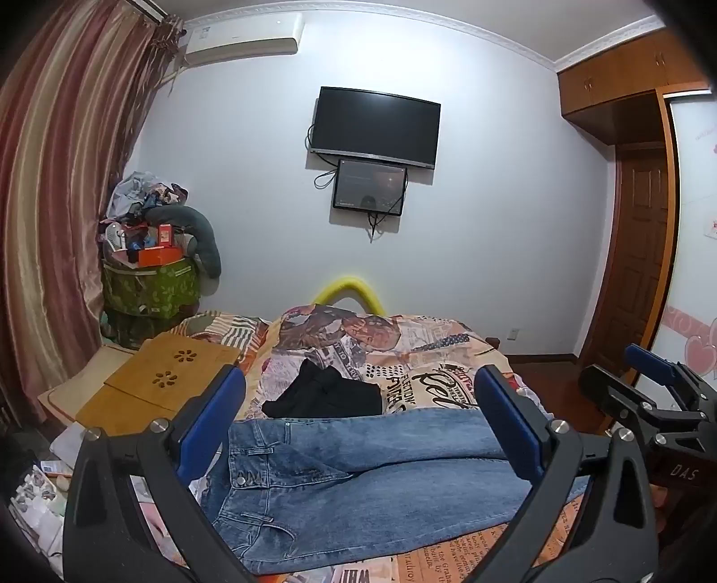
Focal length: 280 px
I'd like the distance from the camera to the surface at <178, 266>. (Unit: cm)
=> 132.4 cm
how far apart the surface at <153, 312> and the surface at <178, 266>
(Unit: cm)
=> 30.4 cm
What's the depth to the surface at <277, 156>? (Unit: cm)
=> 147.3 cm
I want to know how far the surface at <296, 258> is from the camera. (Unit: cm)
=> 163.9 cm
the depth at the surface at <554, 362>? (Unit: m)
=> 1.912 m
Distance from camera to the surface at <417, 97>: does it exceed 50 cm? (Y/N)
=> Y
